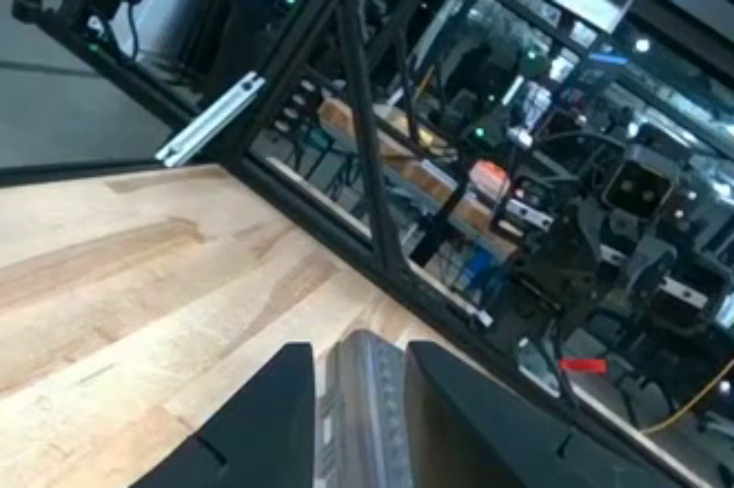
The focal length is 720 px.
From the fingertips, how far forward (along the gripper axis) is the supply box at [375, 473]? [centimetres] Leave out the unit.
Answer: 19.5
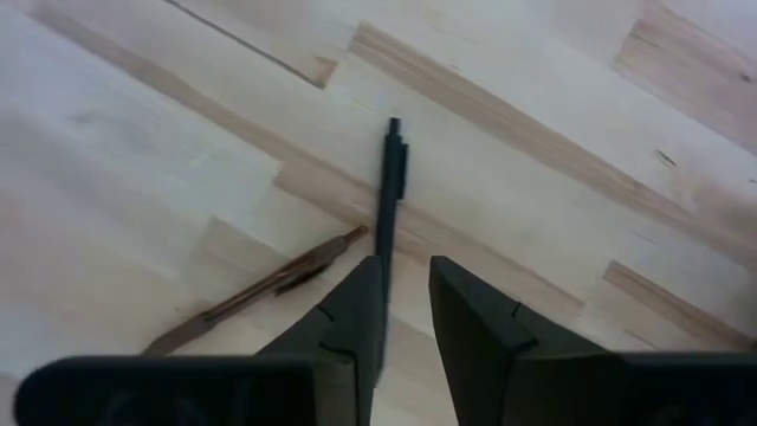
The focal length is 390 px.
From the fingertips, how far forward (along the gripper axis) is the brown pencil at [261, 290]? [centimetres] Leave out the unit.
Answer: 8.7
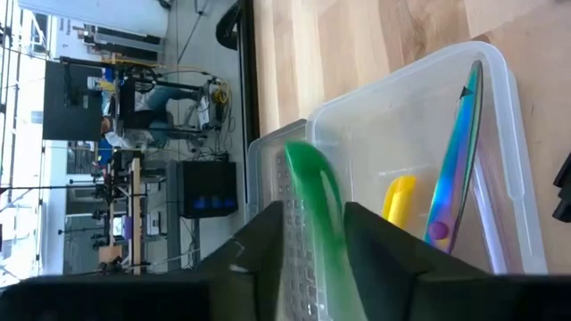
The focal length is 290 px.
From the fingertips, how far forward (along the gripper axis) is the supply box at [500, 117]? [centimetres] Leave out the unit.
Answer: 4.0
